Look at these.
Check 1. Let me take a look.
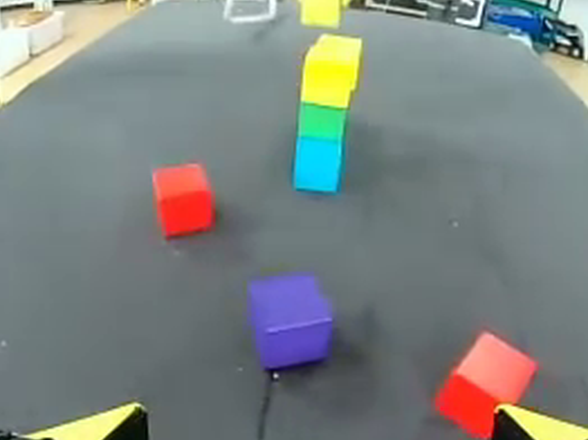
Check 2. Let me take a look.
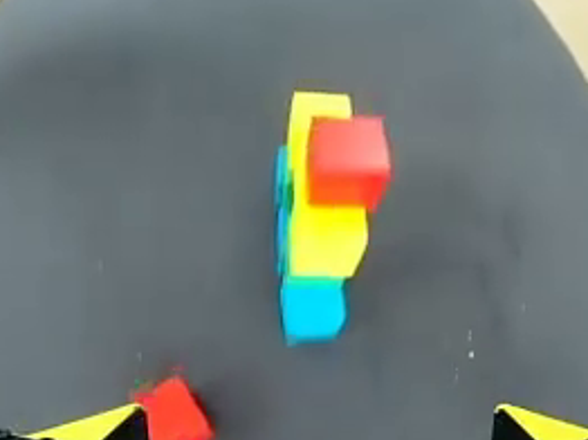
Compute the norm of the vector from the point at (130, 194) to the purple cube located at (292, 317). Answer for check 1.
Approx. 0.170m.
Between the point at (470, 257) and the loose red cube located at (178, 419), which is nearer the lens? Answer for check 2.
The loose red cube located at (178, 419).
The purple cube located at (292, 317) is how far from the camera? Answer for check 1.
Approx. 0.196m.
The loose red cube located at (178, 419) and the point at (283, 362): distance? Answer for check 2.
Approx. 0.071m.
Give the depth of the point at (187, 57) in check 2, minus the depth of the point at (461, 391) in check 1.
0.218m.
